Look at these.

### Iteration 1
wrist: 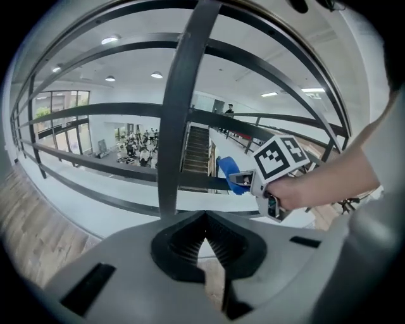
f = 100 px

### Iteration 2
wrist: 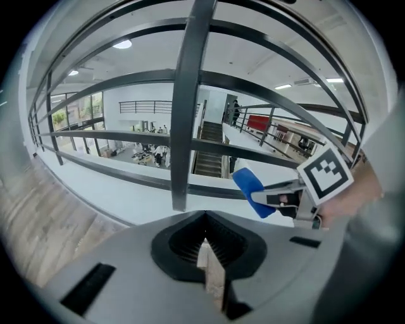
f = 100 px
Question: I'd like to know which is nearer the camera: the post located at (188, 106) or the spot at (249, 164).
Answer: post located at (188, 106)

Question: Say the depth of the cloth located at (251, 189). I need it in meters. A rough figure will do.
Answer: 0.2

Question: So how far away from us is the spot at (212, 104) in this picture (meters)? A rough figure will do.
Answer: 6.7

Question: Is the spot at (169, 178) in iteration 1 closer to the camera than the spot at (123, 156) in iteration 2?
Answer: Yes

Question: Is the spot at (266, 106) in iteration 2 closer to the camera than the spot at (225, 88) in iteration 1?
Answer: Yes

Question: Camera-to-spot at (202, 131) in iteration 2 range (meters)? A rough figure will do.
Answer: 5.3

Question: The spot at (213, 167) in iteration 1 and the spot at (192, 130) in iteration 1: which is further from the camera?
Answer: spot at (192, 130) in iteration 1

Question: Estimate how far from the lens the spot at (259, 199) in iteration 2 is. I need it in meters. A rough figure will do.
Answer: 0.2

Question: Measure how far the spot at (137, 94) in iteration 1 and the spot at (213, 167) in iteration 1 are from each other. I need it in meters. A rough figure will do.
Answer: 6.6

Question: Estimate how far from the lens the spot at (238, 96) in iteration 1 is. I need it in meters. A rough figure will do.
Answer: 5.1

